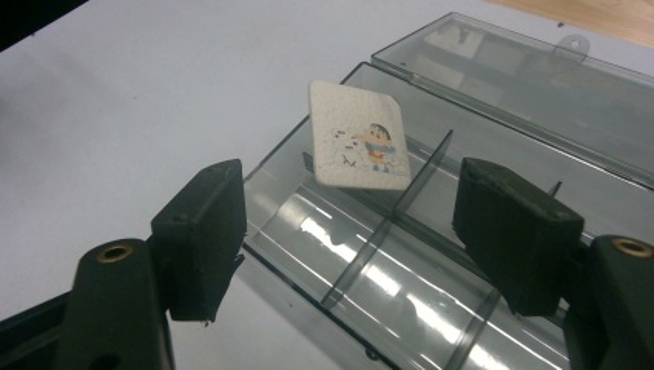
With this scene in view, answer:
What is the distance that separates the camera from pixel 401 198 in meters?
0.167

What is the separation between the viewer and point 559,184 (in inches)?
6.55

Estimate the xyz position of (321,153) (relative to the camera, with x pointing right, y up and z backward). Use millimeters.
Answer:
(-2, 15, -161)

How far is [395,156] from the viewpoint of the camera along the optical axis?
180mm

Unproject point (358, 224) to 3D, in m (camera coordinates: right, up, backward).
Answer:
(0.018, -0.022, -0.189)

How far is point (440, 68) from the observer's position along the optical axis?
0.242 metres

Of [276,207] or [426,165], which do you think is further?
[276,207]

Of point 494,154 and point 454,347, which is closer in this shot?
point 454,347

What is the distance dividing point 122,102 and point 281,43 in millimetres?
136

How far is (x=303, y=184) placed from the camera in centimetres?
20.3

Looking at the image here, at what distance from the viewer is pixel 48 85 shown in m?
0.288

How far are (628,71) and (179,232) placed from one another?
29.5cm

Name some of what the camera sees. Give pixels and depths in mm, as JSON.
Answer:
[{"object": "card", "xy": [358, 139], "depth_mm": 172}]

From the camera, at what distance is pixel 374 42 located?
0.267 meters

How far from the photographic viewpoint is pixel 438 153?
18.5cm

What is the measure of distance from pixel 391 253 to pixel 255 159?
106 millimetres

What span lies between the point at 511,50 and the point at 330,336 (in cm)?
23.5

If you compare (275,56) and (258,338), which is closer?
(258,338)
